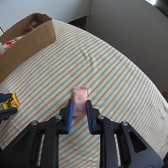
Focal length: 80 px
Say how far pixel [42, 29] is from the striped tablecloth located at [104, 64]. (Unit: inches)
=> approx 5.8 inches
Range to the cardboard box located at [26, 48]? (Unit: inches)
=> It's about 4.8 inches away.
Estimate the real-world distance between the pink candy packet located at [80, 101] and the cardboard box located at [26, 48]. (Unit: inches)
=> It comes to 6.1 inches.
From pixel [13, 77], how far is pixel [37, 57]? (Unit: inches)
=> The distance is about 3.1 inches.
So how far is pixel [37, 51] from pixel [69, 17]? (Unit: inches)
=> They're about 17.5 inches apart.
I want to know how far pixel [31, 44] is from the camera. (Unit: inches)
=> The depth is 4.9 inches.
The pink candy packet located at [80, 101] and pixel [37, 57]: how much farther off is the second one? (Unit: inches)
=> 1.3 inches farther.
